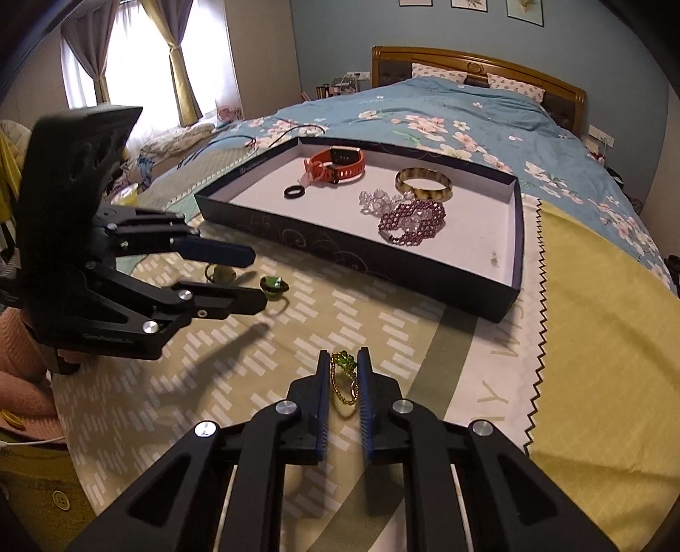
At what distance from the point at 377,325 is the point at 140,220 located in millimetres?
178

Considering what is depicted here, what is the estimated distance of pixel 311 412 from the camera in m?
0.080

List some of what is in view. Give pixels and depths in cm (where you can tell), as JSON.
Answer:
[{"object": "yellow cloth", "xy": [595, 339]}, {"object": "dark blue tray", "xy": [340, 246], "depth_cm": 17.2}, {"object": "dark braided band", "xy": [274, 284]}, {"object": "green stone", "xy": [345, 360], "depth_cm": 12.9}]

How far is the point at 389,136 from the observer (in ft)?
1.668

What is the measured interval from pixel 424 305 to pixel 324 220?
119 millimetres

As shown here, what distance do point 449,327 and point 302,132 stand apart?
0.915 meters

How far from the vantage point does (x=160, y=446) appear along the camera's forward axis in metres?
0.105

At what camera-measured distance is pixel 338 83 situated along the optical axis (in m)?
1.972

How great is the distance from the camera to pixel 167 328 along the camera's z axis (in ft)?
0.323

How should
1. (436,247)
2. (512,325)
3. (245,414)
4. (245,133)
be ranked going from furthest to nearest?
(245,133)
(436,247)
(512,325)
(245,414)

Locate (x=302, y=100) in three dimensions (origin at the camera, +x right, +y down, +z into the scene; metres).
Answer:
(-0.439, -2.207, 2.350)

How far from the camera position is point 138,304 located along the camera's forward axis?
0.098 metres

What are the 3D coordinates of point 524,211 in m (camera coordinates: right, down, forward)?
(0.199, -0.090, 0.222)

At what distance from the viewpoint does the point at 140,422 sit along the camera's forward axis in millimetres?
114

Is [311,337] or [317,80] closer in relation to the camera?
[311,337]

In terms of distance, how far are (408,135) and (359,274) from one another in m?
0.506

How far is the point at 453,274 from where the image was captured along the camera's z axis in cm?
13.8

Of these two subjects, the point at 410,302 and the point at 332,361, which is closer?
the point at 332,361
